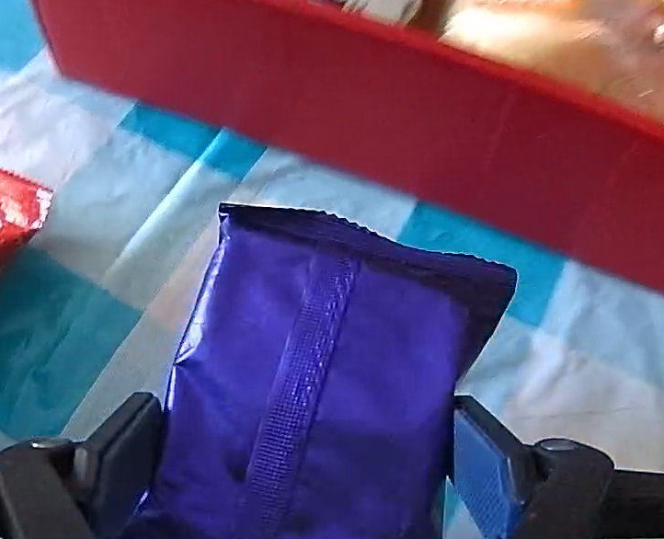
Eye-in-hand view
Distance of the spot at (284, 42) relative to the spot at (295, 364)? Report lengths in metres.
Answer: About 0.098 metres
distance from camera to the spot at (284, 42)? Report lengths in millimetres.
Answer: About 190 millimetres
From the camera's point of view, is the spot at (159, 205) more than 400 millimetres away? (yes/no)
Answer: No
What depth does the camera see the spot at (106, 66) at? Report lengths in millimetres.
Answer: About 234 millimetres
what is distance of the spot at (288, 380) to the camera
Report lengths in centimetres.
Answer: About 13.9 centimetres
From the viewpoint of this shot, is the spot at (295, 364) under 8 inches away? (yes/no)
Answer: Yes
